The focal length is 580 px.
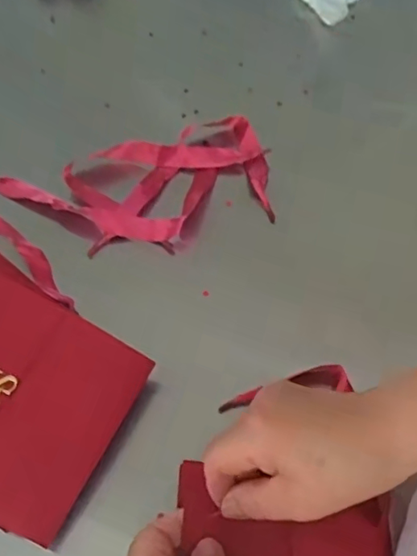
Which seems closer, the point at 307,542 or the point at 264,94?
the point at 307,542

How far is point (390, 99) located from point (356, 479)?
405mm

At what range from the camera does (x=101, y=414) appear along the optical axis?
15.66 inches

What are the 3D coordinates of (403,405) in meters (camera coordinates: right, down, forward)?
(0.104, 0.068, 0.300)

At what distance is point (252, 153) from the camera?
550 millimetres

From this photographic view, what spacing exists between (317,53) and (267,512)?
0.501 m

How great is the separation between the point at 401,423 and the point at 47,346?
0.776ft

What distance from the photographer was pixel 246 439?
0.303 metres

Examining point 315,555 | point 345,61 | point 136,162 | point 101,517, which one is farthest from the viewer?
point 345,61

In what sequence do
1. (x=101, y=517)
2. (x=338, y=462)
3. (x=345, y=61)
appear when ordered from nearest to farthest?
(x=338, y=462) < (x=101, y=517) < (x=345, y=61)

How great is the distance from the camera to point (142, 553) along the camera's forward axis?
29.3 cm

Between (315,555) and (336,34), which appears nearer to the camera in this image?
(315,555)

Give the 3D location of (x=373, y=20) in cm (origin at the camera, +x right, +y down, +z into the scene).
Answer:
(18.2, -28.4, 65.2)

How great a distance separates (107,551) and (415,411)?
8.84 inches

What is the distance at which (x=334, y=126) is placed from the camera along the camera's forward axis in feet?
1.882

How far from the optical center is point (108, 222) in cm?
50.8

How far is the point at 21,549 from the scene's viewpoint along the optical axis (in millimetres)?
376

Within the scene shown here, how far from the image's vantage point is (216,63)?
65.2 centimetres

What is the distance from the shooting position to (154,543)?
0.304m

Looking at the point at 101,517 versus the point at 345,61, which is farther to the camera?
the point at 345,61

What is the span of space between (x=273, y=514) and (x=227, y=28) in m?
0.514

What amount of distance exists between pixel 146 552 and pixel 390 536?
0.157m

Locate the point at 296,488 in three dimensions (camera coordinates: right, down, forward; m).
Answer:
(0.046, 0.110, 0.295)
